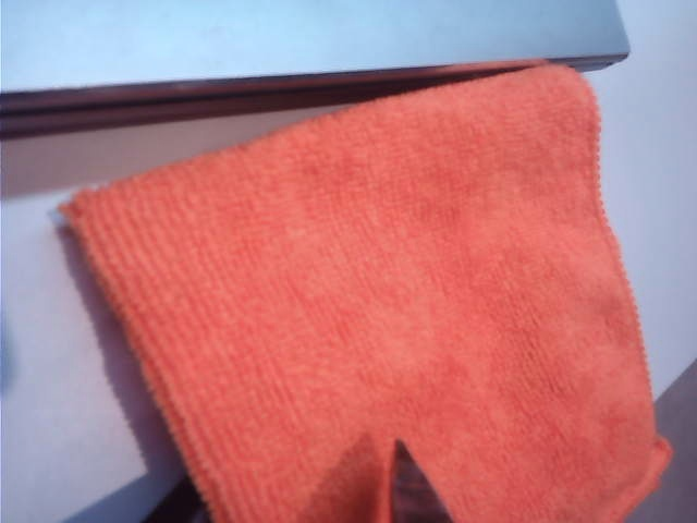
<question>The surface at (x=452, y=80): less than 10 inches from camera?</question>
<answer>Yes</answer>
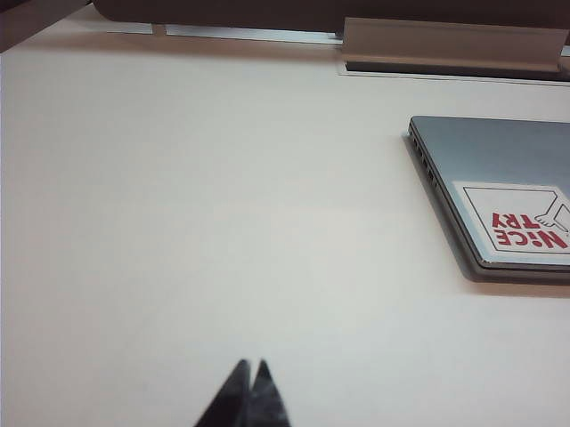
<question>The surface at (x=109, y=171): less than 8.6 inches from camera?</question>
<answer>No</answer>
